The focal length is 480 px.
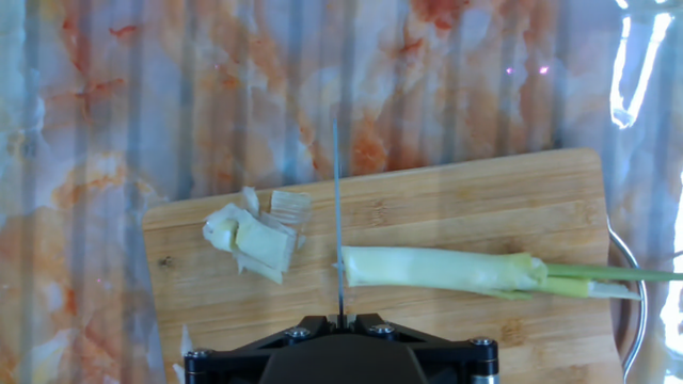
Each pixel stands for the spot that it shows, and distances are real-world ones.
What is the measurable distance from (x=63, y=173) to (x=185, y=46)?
13.5 cm

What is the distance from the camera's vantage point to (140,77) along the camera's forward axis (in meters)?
0.36

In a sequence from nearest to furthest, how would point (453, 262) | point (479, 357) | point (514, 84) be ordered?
point (479, 357) → point (453, 262) → point (514, 84)

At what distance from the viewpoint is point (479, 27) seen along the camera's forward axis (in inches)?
14.17

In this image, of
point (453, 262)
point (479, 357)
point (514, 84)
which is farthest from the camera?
point (514, 84)

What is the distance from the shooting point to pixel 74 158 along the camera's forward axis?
36.9 centimetres

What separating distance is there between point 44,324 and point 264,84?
0.25 m

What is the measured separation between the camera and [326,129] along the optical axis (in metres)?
0.37

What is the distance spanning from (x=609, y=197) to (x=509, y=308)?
114 mm

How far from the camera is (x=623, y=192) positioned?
365 millimetres

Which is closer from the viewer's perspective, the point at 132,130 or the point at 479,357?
the point at 479,357

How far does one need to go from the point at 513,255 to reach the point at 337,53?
0.19 meters

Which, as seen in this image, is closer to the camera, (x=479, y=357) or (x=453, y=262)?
(x=479, y=357)

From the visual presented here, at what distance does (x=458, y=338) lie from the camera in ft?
1.16

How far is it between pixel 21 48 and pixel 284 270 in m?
0.26

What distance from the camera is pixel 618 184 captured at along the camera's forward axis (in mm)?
364

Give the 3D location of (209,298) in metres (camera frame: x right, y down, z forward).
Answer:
(-0.100, 0.073, 0.356)

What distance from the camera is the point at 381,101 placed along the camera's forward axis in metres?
0.36

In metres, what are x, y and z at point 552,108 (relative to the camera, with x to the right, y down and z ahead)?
(0.155, -0.068, 0.362)

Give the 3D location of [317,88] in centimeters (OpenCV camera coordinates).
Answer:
(-2.1, -8.4, 36.4)

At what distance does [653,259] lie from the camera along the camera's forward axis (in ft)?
1.21

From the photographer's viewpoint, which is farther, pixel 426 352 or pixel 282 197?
pixel 282 197

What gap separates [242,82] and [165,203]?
0.358 ft
